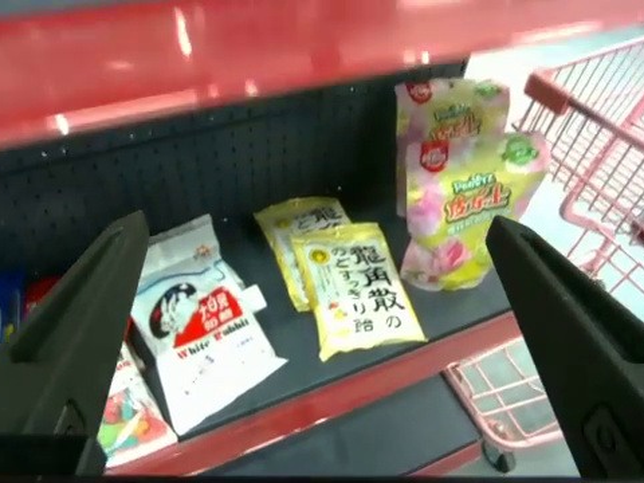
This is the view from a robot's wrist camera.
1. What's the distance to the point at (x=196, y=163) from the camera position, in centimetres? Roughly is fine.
Close to 56 cm.
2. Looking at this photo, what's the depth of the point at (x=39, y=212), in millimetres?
That's 509 mm.
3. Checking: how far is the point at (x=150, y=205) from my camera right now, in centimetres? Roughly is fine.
The camera is 57 cm from the point at (x=150, y=205).
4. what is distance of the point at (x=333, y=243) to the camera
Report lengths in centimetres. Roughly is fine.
That's 61 cm.
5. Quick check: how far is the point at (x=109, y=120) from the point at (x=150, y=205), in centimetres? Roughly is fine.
Best guess: 43 cm.
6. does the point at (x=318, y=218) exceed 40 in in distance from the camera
No.
